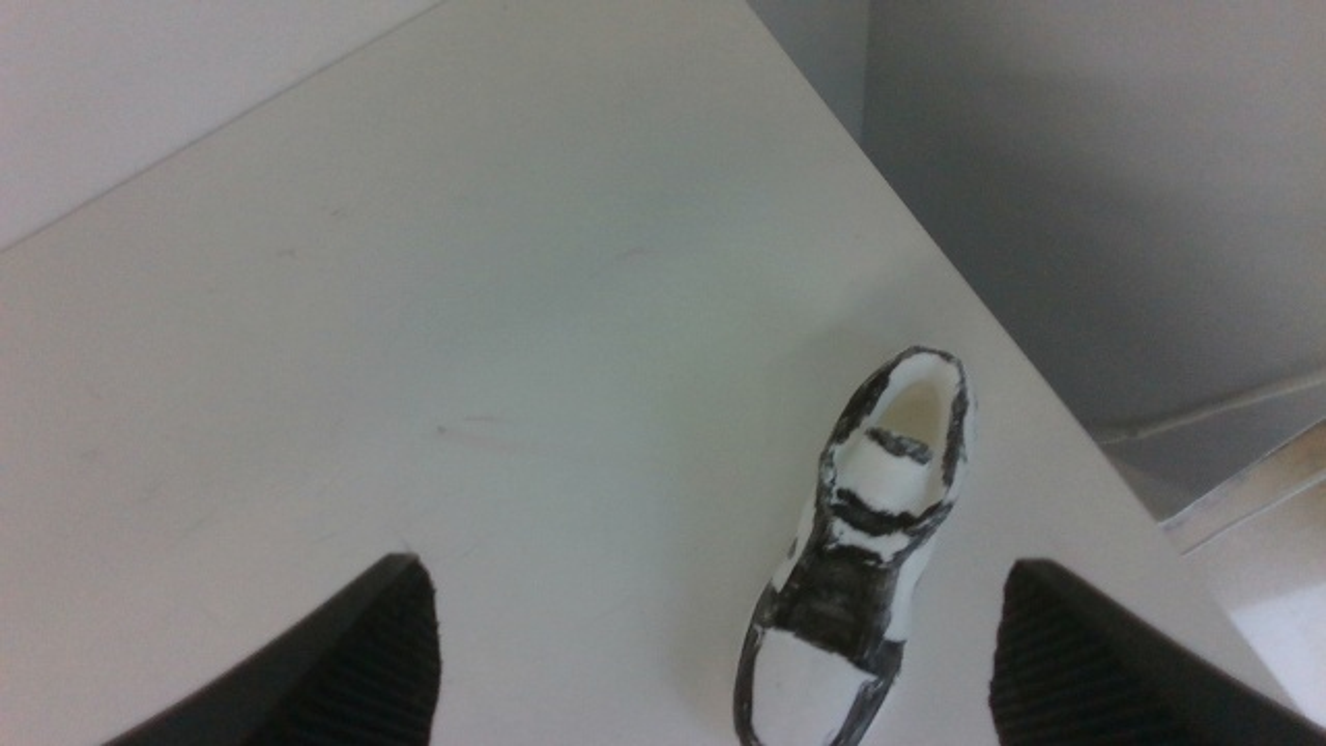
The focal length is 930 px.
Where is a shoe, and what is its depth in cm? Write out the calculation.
Pixel: (867, 543)
Edge pixels: (797, 533), (920, 574)
Apparent span = √((920 - 797)² + (574 - 533)²) = 130 px
Actual span ≈ 4.4 cm
Depth = focal length × actual span / apparent span = 930 × 4.4 / 130 = 31.5 cm
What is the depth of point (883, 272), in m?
0.423
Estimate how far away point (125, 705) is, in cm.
41.2
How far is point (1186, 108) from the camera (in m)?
0.455
